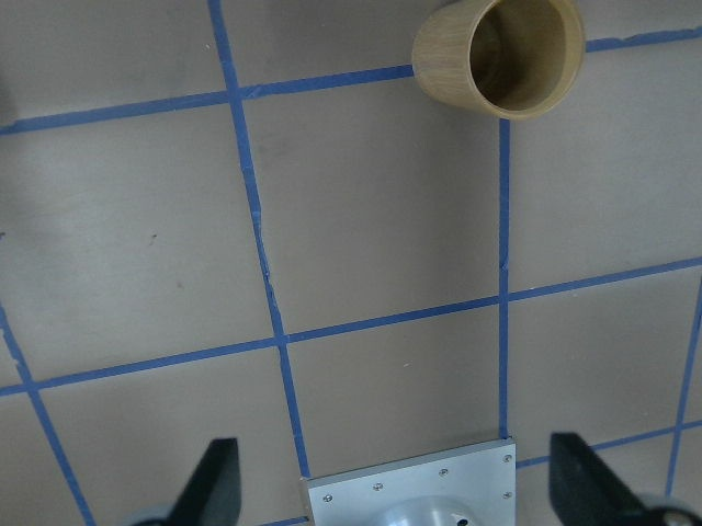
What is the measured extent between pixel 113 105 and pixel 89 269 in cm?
14.8

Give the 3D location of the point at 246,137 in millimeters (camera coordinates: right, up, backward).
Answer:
(-93, 109, -441)

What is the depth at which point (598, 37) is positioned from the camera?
1.498ft

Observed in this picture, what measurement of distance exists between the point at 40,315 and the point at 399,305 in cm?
34.2

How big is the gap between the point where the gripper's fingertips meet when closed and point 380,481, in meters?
0.482

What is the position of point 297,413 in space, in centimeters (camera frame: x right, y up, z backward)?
(-6.1, -16.4, -55.6)

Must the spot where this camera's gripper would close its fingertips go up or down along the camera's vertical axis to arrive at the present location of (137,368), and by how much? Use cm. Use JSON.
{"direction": "down", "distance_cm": 4.7}

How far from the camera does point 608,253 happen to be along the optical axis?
21.36 inches

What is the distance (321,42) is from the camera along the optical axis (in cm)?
42.3

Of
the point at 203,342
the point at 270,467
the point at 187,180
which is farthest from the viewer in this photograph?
the point at 270,467

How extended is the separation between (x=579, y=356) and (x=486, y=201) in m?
0.232

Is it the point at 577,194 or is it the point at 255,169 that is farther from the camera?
the point at 577,194

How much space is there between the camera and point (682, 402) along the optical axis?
64.1cm

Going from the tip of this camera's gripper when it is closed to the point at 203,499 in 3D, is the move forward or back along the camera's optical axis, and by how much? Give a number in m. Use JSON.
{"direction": "back", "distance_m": 0.047}

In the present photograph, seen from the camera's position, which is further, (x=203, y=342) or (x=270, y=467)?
(x=270, y=467)

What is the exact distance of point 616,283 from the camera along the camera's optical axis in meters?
0.559

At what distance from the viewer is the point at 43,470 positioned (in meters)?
0.532

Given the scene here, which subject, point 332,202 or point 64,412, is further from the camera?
point 64,412

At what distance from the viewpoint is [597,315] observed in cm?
57.0

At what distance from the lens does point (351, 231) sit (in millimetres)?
489

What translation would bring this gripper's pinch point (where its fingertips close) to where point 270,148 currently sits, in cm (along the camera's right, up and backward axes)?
(-8.5, 15.8, -28.8)

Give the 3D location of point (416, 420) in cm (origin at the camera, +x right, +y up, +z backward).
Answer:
(7.2, -18.0, -58.5)

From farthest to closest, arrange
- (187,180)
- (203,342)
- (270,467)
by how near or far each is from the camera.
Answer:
(270,467) → (203,342) → (187,180)

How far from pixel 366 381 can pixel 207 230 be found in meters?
0.234

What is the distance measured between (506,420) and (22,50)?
600 millimetres

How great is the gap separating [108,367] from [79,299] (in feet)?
0.249

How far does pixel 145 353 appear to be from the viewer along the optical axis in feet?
1.644
